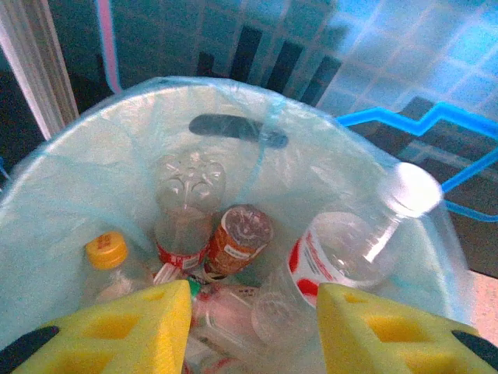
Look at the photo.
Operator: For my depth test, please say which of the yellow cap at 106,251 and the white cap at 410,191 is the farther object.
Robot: the yellow cap
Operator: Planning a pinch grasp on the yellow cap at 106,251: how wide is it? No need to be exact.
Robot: 0.03 m
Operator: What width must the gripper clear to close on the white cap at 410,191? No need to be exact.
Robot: 0.03 m
